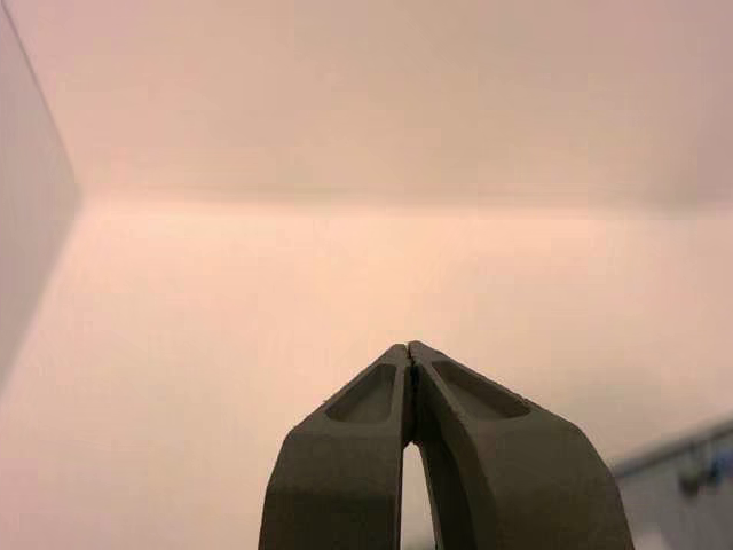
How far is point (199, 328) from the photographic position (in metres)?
0.511

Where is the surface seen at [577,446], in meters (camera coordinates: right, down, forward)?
(0.033, 0.027, 0.077)

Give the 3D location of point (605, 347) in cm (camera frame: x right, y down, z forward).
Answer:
(26.1, 8.0, 53.4)

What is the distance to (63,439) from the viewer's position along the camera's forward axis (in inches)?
16.97

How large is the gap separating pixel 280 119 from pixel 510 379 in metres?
0.377

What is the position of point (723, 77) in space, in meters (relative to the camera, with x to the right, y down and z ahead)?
(0.409, -0.227, 0.557)

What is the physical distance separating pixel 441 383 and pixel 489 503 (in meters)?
0.037

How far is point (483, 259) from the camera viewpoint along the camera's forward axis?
0.602 m

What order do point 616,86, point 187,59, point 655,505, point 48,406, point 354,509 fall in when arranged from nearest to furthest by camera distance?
point 354,509 → point 655,505 → point 48,406 → point 187,59 → point 616,86

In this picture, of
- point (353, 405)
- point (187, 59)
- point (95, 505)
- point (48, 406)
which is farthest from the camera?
point (187, 59)

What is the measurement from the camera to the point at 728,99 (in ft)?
1.902

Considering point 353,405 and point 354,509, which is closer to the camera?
point 354,509

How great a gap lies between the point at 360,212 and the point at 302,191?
0.078m

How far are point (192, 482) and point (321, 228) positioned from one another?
0.317 meters

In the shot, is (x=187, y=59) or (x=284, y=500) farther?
(x=187, y=59)

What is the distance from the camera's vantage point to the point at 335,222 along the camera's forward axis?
0.621 metres

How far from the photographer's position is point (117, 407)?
1.485 ft

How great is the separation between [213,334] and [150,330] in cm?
6.3

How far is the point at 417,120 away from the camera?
0.575m

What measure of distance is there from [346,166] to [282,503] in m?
0.572

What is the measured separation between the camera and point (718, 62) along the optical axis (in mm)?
543

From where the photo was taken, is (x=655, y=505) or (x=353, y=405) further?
(x=655, y=505)

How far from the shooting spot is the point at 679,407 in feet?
1.623
